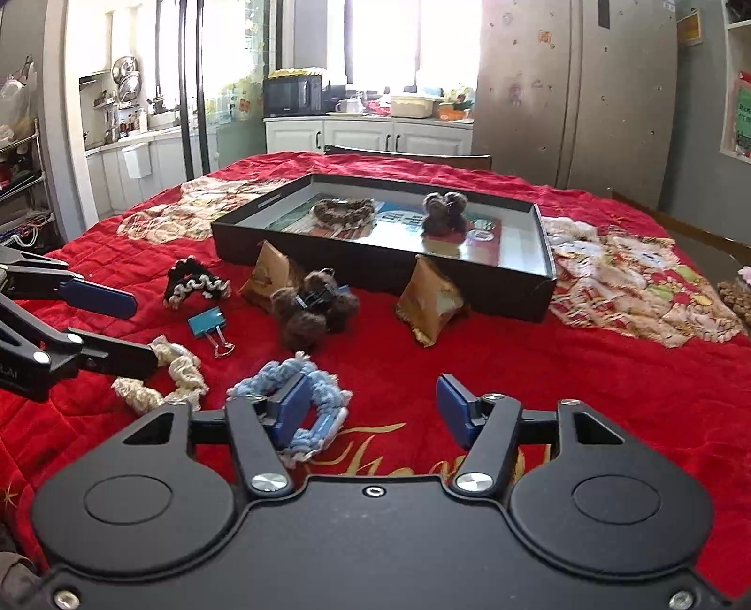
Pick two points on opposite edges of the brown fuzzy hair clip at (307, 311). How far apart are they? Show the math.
Physical span: about 4.9 cm
Opposite edges: (280, 329), (341, 289)
Span in the image = sqrt((341 - 280)^2 + (329 - 289)^2) = 73 px
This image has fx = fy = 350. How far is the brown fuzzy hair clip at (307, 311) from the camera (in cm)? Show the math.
Distance = focal length * physical span / span in the image = 350 * 4.9 / 73 = 23.5 cm
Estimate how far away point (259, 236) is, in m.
0.306
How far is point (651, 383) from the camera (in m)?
0.189
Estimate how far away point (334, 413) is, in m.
0.160
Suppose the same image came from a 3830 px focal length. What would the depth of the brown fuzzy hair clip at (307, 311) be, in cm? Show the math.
Distance = focal length * physical span / span in the image = 3830 * 4.9 / 73 = 257.1 cm
